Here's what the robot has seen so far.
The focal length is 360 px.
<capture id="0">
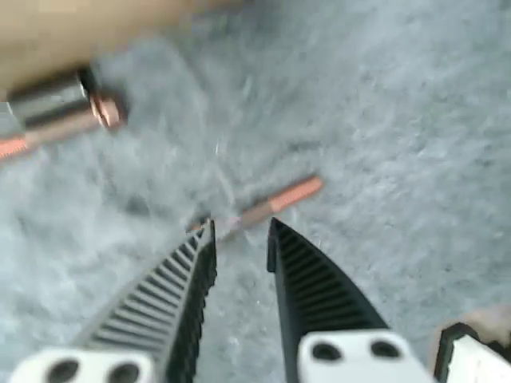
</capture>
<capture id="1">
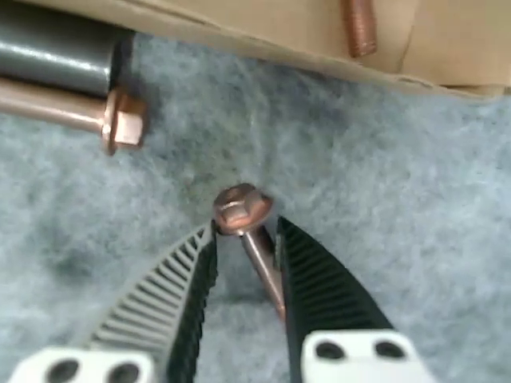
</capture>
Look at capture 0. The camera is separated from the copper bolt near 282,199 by 7.1 inches.
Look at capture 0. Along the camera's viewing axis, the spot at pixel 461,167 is 7.0 inches out.
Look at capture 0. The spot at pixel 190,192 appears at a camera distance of 7.2 inches.
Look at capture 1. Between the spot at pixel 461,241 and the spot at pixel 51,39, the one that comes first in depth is the spot at pixel 51,39.
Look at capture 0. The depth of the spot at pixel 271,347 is 8.1 inches.
